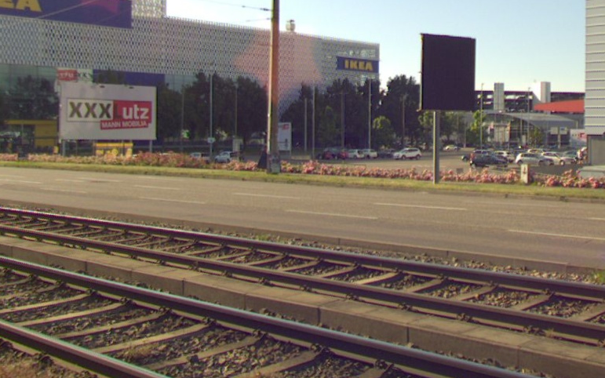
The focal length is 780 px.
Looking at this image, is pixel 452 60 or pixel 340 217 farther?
pixel 452 60

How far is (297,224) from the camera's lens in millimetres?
15217

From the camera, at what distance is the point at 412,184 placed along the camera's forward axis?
29.8 meters

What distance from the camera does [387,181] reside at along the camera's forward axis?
35.2 meters

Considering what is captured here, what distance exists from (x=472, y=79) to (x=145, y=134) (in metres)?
40.6

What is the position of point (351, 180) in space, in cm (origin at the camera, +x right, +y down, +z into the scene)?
(205, -36, 3246)

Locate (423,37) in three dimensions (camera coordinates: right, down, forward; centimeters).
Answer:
(438, -531, 2765)

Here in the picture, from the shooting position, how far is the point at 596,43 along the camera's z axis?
71.8 m

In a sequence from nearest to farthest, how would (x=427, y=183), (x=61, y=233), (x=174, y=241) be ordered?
1. (x=174, y=241)
2. (x=61, y=233)
3. (x=427, y=183)

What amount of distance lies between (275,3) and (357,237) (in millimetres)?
24555

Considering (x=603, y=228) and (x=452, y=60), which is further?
(x=452, y=60)

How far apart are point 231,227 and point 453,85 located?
54.4ft

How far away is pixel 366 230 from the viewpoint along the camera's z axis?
559 inches

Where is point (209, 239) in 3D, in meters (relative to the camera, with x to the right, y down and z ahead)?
(-1.37, 0.72, 12.07)

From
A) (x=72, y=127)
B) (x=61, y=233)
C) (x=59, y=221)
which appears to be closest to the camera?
(x=61, y=233)

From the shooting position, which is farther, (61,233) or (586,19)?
(586,19)

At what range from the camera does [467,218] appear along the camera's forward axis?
54.3 ft

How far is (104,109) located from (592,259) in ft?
181

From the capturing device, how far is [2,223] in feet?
53.0

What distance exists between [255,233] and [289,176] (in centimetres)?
2274

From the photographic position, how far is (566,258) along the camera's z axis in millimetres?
10752

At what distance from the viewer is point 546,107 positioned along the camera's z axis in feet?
250

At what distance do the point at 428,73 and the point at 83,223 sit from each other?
53.5 feet
